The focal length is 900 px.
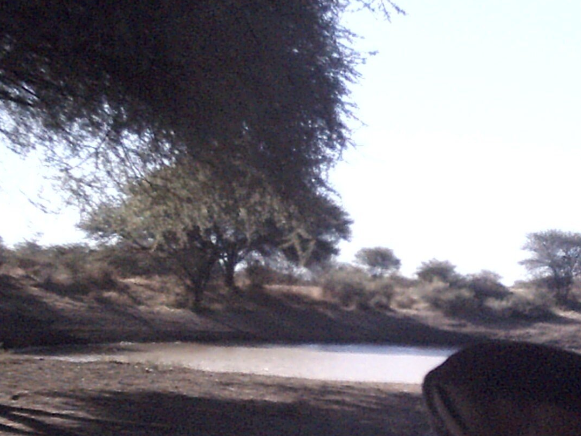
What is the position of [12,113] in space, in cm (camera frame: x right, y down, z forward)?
(-396, -146, 1342)

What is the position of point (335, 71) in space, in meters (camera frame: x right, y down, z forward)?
(0.68, -2.16, 13.59)

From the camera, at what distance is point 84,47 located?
465 inches

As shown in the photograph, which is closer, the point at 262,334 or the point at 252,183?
the point at 252,183

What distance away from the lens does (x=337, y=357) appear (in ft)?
68.3

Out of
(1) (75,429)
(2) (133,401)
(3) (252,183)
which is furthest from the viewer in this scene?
(3) (252,183)

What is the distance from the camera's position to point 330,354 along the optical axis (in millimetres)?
21754

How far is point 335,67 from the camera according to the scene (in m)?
13.6

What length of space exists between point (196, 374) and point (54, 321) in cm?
1151

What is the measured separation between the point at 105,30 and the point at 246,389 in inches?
224

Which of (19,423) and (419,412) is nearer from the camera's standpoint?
(19,423)

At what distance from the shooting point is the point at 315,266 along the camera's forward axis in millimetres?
38087

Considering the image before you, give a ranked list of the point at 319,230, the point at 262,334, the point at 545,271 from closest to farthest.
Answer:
the point at 319,230, the point at 262,334, the point at 545,271

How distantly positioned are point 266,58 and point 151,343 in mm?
14674

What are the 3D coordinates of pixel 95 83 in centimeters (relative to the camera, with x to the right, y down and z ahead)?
(-254, -174, 1228)

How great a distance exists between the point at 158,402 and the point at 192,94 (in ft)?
13.5

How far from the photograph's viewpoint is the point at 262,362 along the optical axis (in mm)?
20129

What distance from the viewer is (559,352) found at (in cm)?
566

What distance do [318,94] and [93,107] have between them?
10.3 ft

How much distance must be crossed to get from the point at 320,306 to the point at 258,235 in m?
3.85

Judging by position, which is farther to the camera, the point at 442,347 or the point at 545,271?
the point at 545,271

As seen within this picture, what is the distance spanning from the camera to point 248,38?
12.1 m

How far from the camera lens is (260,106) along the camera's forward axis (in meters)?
12.6
